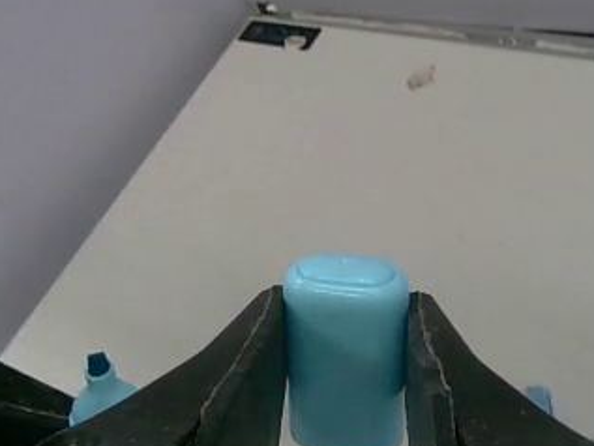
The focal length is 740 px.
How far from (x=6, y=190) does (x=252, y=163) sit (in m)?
0.244

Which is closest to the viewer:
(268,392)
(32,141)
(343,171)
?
(268,392)

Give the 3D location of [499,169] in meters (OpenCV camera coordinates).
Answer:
(0.170, -0.045, 0.602)

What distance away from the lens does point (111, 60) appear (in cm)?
80.7

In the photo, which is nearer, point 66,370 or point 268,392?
point 268,392

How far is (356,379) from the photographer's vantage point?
13.6 centimetres

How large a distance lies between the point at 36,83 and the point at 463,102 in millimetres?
418

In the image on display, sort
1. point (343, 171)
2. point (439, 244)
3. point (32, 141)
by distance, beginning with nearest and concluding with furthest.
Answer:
point (439, 244), point (343, 171), point (32, 141)

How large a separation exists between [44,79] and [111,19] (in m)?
0.097

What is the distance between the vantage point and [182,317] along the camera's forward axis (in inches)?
26.27

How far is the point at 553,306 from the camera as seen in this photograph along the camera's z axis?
1.687 ft

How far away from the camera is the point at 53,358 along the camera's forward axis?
712mm

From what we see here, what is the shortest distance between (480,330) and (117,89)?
493mm

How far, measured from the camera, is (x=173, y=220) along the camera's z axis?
745mm

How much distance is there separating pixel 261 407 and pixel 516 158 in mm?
533

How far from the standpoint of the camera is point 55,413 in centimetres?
22.7

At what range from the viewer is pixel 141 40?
0.828 metres

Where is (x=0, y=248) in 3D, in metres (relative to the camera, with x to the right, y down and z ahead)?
(-0.295, 0.026, 0.772)

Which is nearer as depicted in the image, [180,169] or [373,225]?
[373,225]

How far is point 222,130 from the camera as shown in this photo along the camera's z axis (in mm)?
790

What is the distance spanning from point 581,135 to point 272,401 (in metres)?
0.532

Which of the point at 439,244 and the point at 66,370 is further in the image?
the point at 66,370

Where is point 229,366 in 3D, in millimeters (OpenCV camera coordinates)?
(-9, 20, 105)
